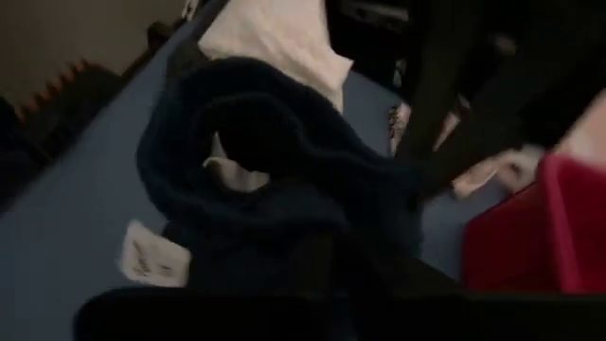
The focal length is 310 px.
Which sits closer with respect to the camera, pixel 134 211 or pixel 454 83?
pixel 454 83

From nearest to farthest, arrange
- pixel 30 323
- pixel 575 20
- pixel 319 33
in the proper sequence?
1. pixel 575 20
2. pixel 30 323
3. pixel 319 33

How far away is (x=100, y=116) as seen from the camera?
41.6cm

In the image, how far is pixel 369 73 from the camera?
674mm

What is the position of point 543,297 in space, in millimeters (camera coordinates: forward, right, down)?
(36, 28, 15)

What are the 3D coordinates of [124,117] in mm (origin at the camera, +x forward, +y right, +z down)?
(427, -251, -75)

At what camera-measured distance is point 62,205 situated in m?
0.355

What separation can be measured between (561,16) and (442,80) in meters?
0.040

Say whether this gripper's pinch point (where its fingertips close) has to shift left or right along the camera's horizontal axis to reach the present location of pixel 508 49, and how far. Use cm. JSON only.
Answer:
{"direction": "right", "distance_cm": 6.9}

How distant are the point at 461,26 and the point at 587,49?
1.58 inches

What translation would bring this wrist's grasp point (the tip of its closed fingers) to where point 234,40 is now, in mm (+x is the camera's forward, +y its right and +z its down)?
(277, -99, -184)

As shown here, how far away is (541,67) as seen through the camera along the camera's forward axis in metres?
0.105

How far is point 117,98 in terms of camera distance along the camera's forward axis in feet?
1.430

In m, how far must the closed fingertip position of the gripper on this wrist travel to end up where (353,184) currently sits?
0.018

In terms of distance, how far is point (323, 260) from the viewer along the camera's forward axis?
7.1 centimetres

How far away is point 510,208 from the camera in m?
0.455

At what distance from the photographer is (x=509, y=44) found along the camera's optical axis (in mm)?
118

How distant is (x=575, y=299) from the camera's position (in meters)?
0.036

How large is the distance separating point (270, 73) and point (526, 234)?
440mm

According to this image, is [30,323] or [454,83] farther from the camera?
[30,323]

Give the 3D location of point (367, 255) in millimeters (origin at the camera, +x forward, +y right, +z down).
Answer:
(75, 16, 20)

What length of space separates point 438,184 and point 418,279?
59mm

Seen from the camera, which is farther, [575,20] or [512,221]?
[512,221]

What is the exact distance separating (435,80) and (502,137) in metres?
0.034

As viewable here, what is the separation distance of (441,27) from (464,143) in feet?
0.164

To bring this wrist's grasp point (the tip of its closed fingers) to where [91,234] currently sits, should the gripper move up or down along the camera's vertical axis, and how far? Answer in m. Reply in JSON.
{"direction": "down", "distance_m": 0.054}

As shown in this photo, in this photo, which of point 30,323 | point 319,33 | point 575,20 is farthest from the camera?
point 319,33
